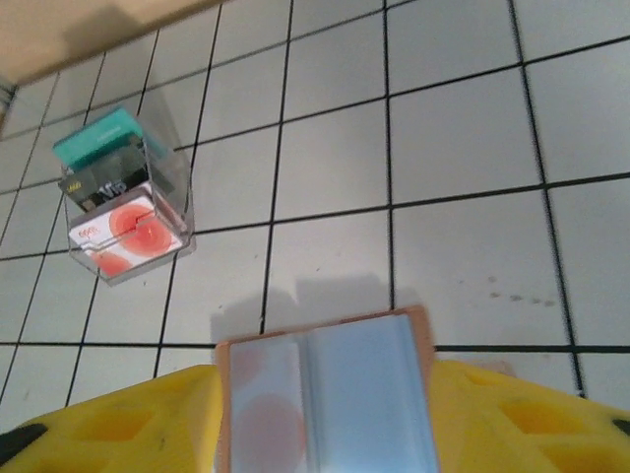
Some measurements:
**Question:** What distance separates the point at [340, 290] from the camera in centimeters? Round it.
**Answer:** 28 centimetres

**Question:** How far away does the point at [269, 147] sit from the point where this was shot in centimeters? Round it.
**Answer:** 35 centimetres

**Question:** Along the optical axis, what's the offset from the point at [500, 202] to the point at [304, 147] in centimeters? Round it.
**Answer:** 8 centimetres

